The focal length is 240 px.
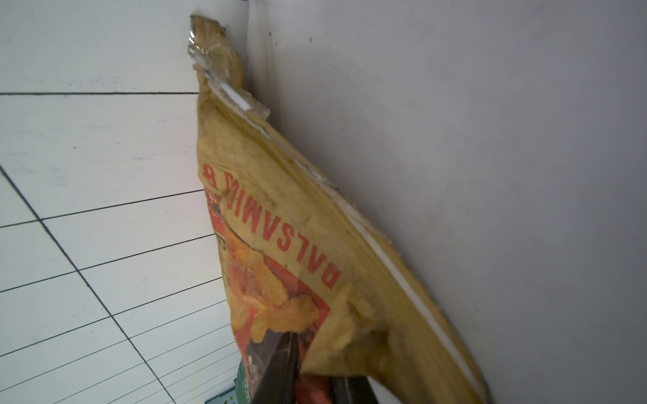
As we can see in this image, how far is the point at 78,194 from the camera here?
15.8cm

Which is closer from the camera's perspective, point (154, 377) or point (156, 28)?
point (156, 28)

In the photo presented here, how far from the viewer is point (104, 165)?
154 millimetres

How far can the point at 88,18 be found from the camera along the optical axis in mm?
109

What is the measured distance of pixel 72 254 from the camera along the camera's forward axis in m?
0.185

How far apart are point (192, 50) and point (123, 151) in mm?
78

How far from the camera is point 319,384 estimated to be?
70 millimetres

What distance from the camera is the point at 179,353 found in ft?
1.213

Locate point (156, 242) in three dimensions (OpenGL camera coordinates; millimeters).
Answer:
(-156, -35, -216)

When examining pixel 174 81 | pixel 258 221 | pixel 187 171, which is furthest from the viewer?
pixel 187 171

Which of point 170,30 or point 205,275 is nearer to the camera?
point 170,30

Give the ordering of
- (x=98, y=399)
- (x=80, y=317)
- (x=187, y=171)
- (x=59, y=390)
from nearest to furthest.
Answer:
1. (x=187, y=171)
2. (x=80, y=317)
3. (x=59, y=390)
4. (x=98, y=399)

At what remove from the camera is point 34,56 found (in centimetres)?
10.8

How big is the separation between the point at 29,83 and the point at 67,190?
0.067 meters

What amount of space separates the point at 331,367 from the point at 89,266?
0.243 m

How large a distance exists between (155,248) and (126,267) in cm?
3.2

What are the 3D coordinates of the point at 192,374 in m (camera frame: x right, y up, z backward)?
(-0.252, -0.309, -0.446)

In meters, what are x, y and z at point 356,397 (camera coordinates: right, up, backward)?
(0.008, -0.047, -0.061)

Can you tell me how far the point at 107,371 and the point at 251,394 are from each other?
0.339 metres

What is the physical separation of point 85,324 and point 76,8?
276 mm

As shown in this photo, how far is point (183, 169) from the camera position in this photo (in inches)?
7.17

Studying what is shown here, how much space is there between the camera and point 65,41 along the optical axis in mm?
110

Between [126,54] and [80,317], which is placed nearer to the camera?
[126,54]
